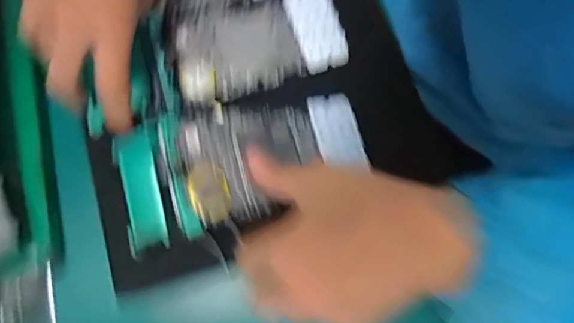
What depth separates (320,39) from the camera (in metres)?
0.332

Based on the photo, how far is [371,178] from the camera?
241 mm

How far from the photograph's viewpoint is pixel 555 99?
0.932ft

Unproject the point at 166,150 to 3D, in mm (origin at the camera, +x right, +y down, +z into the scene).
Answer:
(-75, -7, 268)

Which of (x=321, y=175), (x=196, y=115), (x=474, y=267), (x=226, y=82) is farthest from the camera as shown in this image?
(x=226, y=82)

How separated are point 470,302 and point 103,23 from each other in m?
0.256

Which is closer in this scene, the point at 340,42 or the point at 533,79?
the point at 533,79

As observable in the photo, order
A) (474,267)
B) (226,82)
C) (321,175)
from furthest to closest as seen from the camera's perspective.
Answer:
(226,82) > (321,175) > (474,267)

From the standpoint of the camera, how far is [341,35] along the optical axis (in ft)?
1.096

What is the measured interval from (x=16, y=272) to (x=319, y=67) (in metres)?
0.258

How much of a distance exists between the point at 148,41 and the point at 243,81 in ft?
0.238

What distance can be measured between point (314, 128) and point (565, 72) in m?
0.158

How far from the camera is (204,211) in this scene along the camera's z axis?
263mm

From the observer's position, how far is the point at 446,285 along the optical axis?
0.705ft

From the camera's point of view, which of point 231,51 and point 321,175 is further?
point 231,51

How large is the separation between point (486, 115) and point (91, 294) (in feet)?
1.191

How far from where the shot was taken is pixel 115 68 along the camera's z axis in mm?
269

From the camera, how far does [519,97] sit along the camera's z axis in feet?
1.034

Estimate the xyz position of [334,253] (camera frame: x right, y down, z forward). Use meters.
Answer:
(0.026, 0.049, 0.233)

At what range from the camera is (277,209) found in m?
0.272

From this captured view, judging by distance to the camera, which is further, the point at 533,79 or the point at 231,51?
the point at 231,51

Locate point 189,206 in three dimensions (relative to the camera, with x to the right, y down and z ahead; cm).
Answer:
(-5.9, 2.7, 26.2)

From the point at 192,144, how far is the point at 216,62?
0.083 meters
